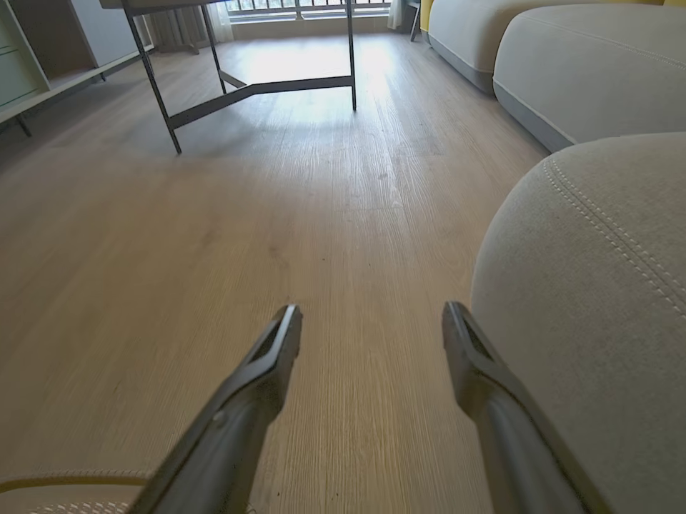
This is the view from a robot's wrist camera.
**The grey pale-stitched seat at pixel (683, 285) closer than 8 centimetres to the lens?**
no

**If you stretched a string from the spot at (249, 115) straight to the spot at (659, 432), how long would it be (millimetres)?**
about 1581 millimetres

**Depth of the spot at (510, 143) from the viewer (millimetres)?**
about 1077 millimetres

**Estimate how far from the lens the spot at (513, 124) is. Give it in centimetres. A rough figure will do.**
about 119 centimetres

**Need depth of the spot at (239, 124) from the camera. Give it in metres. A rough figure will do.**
about 1.41 metres

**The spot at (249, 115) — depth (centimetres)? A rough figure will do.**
about 148 centimetres

